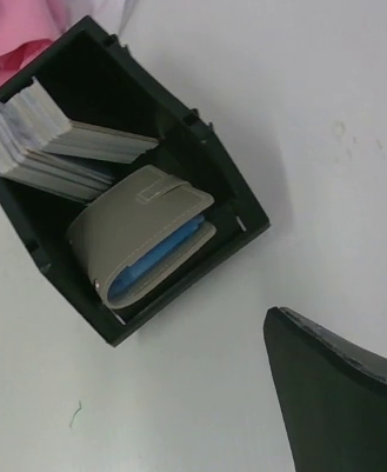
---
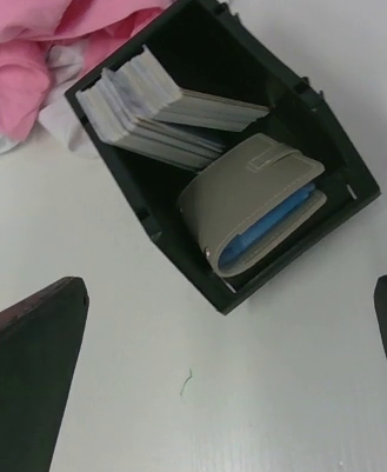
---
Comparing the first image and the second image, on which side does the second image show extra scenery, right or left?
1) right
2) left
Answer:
2
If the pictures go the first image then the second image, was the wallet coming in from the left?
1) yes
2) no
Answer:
1
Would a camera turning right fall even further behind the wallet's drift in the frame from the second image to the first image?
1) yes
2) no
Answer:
1
